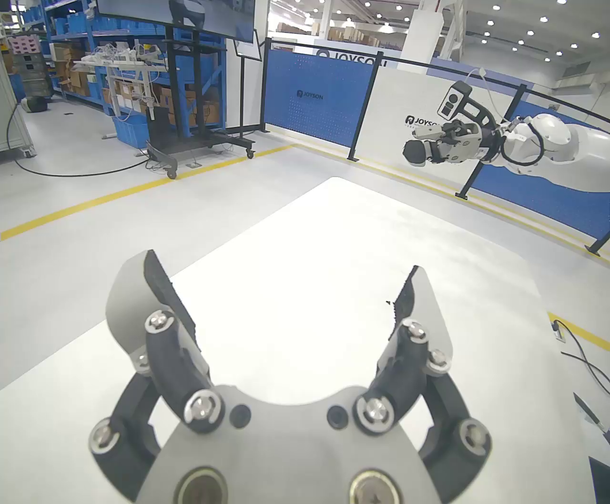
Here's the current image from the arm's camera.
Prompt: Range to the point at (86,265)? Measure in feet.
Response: 3.5ft

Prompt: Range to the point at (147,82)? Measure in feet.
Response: 6.3ft

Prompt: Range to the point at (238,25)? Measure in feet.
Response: 6.2ft

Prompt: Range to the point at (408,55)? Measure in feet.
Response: 12.4ft

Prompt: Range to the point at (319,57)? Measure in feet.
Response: 8.9ft

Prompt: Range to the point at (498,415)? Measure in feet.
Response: 0.8ft

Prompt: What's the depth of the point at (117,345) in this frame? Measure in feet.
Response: 0.8ft

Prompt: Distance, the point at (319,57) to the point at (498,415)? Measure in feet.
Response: 11.8ft

